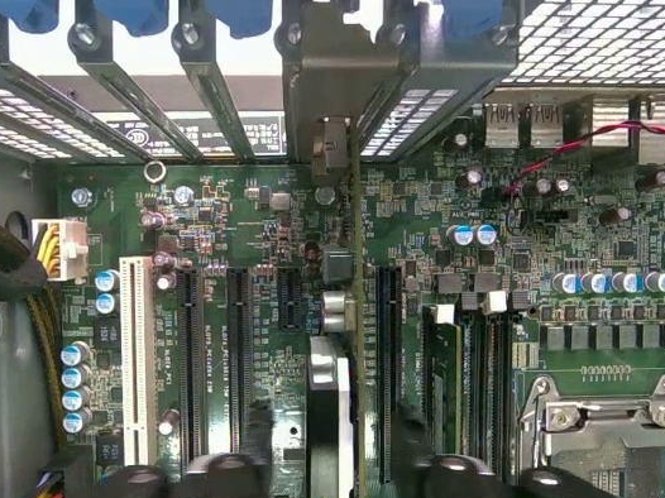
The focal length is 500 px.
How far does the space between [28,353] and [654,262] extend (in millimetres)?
262

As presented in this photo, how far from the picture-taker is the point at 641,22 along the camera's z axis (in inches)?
5.12

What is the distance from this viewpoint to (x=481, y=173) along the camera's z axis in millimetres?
210

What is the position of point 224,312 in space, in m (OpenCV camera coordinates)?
(-0.045, 0.027, 0.204)

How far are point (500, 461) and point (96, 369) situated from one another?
17.4cm

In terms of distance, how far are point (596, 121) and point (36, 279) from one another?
0.669ft

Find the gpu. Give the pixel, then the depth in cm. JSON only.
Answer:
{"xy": [334, 439], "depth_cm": 13.5}

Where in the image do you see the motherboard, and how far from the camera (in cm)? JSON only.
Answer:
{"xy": [561, 339], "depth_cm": 21.0}

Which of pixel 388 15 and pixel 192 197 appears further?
pixel 192 197

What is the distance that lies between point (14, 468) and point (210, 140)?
0.458 feet

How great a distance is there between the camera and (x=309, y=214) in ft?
0.680

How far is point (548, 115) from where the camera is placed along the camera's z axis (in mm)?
199

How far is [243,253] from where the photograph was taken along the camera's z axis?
205mm

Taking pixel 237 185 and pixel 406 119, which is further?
pixel 237 185

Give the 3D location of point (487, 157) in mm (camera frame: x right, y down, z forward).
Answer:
(64, -38, 212)

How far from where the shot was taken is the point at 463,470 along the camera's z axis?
10.3cm

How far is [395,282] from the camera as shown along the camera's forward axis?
0.206 metres

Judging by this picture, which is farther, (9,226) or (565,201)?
(565,201)

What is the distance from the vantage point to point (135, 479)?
0.305 feet
